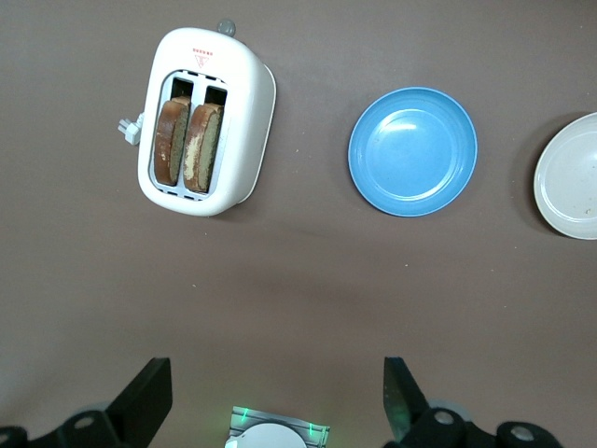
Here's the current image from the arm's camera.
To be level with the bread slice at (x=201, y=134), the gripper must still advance 25 cm.
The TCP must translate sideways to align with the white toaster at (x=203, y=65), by 10 cm left.
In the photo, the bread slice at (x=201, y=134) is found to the left of the gripper.
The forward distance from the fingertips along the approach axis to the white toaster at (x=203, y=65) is 28 cm.
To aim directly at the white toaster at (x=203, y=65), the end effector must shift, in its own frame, up.
